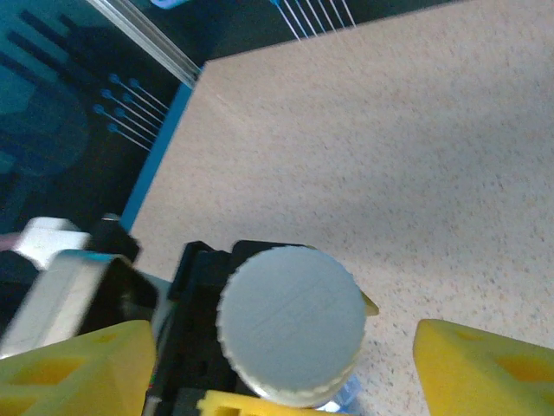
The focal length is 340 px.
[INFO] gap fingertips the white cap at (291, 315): 0.006 m
